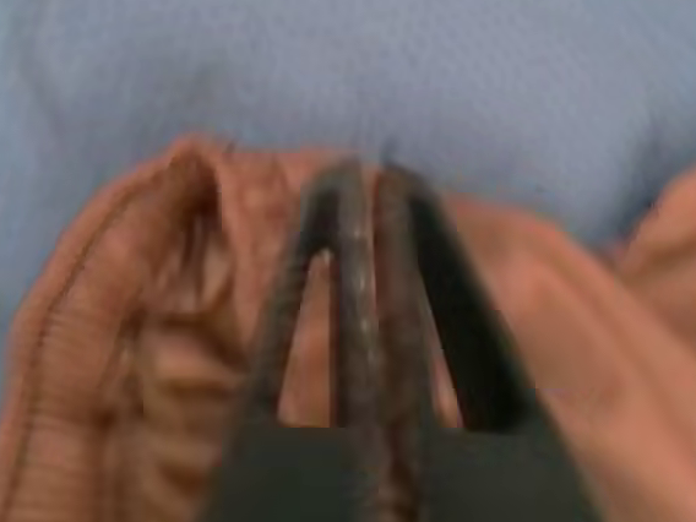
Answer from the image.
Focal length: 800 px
Prompt: depth of the spot at column 619, row 30
A. 28in B. 13in
Response: B

Prompt: How far is the spot at column 126, row 92 from where the picture was taken?
A. 18in B. 10in C. 6in
Response: B

Prompt: What's the camera's distance to the spot at column 82, row 23?
A. 10in B. 6in C. 2in D. 3in
Response: A

Prompt: Distance of the spot at column 189, row 32 from the lens?
A. 7in B. 5in C. 11in
Response: C

Prompt: Say the depth of the spot at column 537, row 200.
A. 7in B. 36in C. 21in D. 13in
Response: D

Prompt: What's the depth to the spot at column 50, row 259?
A. 9in B. 16in
Response: A

Prompt: Looking at this photo, what's the depth of the spot at column 47, row 159?
A. 18in B. 10in C. 3in D. 5in
Response: B

